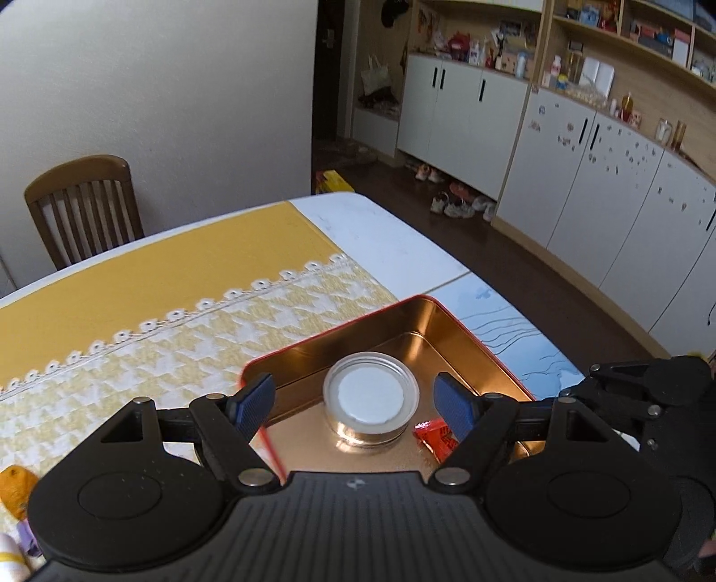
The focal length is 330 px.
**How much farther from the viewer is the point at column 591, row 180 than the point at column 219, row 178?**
Depth difference is 24.8 cm.

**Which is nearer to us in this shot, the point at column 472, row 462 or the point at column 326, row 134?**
The point at column 472, row 462 is in front.

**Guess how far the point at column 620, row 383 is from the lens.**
Approximately 13.9 cm.

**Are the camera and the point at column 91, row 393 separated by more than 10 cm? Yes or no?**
yes

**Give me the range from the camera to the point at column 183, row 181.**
Close to 100.6 cm.

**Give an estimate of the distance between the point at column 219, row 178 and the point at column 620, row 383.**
The distance is about 123.8 cm.

